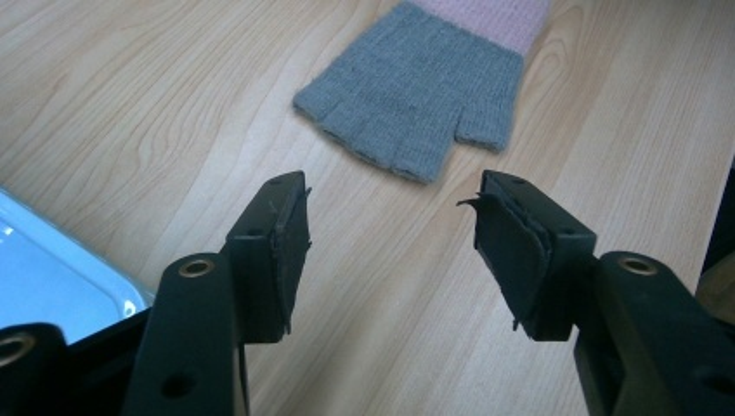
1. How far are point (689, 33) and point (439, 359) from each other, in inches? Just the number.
10.8
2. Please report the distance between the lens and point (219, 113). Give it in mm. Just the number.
214
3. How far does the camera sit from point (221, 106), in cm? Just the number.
21.5
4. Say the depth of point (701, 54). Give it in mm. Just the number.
246
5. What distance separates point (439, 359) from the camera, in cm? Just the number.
17.0
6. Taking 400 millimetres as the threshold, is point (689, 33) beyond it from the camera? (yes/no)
no
